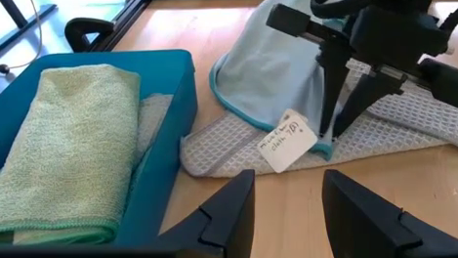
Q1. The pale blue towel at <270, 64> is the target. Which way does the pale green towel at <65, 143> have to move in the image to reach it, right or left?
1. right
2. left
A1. 1.

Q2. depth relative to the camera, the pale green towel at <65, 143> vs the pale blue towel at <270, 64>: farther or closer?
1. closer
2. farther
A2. 1.

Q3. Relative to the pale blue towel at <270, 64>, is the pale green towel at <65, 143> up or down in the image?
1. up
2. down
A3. 2.

